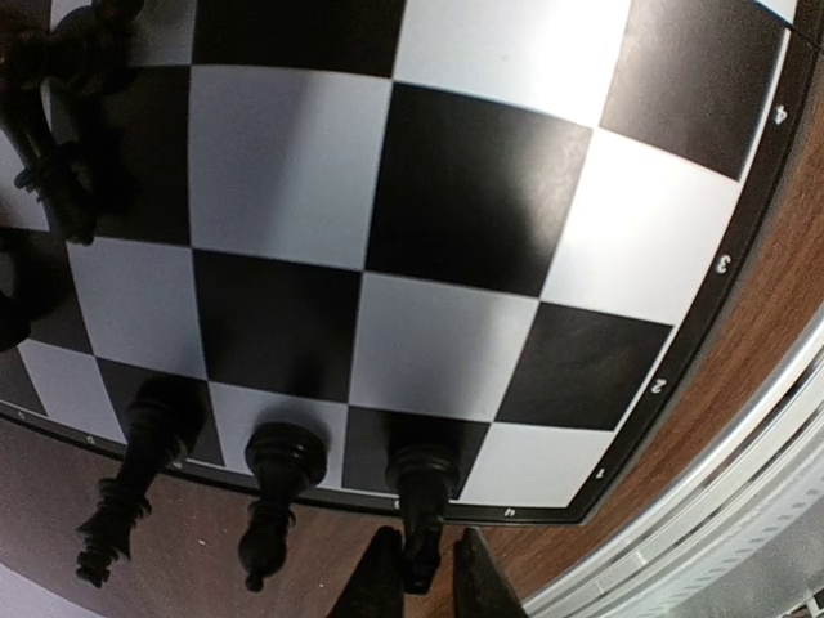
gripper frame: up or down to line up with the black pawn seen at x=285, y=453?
Up
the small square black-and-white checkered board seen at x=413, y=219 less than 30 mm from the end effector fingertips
No
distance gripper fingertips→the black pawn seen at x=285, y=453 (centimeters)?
4.0 cm
